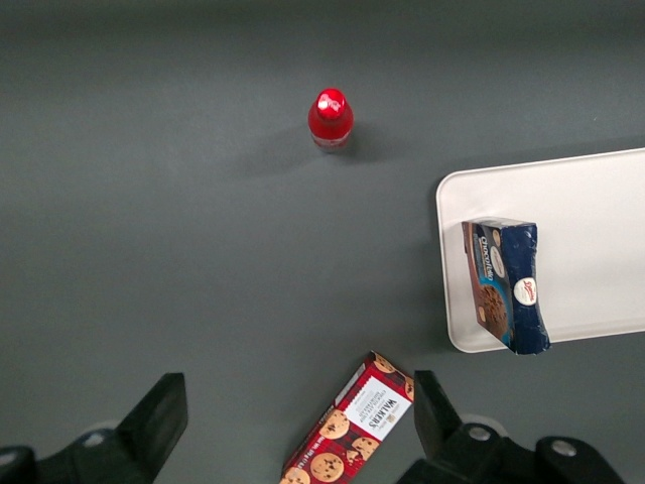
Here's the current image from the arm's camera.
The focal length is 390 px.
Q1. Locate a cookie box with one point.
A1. x=507, y=284

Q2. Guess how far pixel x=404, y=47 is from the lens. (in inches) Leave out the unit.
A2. 18.7

